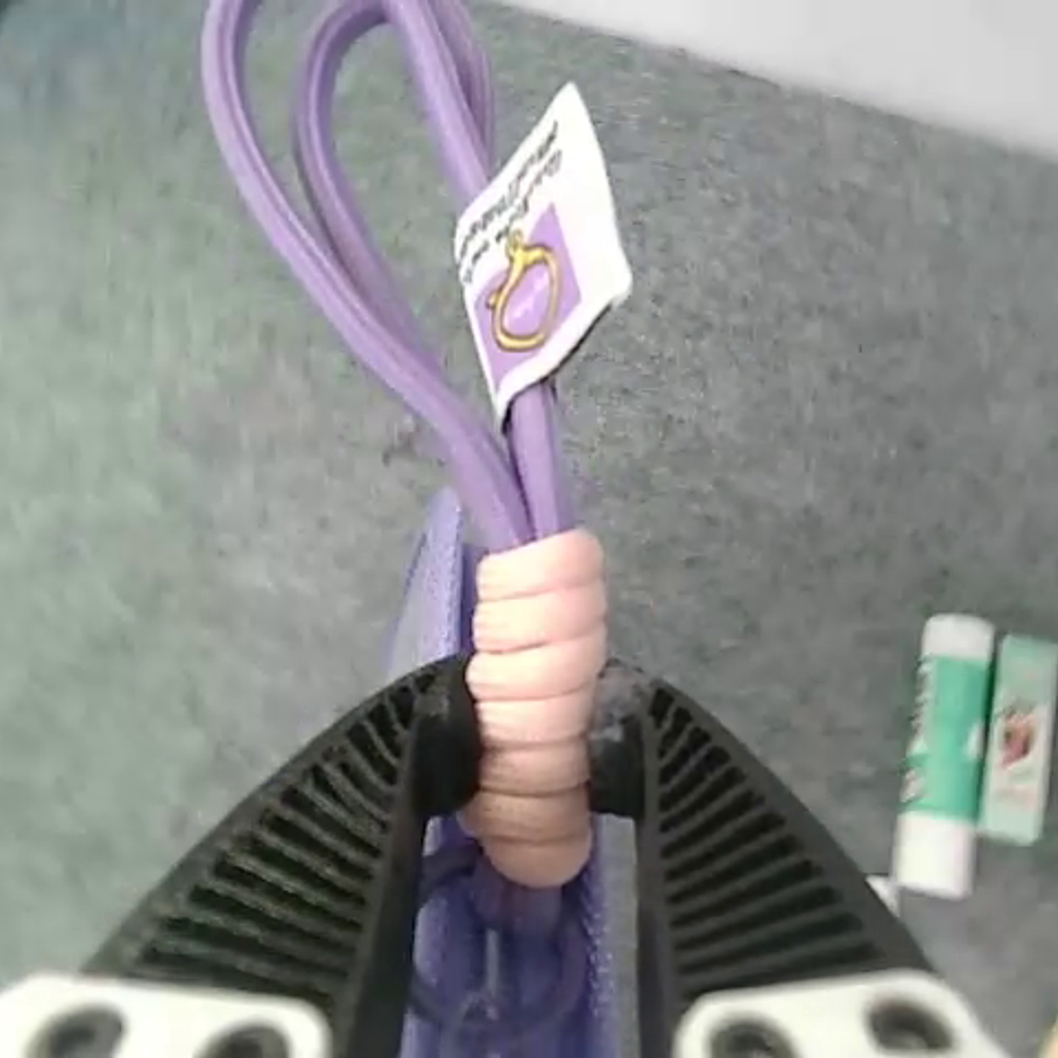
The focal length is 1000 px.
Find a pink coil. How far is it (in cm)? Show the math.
Pixel: (532, 682)
Opposite edges: (476, 701), (590, 711)
Size in pixels = √((590 - 476)² + (711 - 701)²) = 114 px
Real size ≈ 1.4 cm
Distance = focal length × real size / size in pixels = 1000 × 1.4 / 114 = 12.3 cm
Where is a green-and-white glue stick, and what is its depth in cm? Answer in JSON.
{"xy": [944, 752], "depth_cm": 28.6}
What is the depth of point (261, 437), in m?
0.357
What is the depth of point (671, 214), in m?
0.361
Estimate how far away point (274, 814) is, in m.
0.099
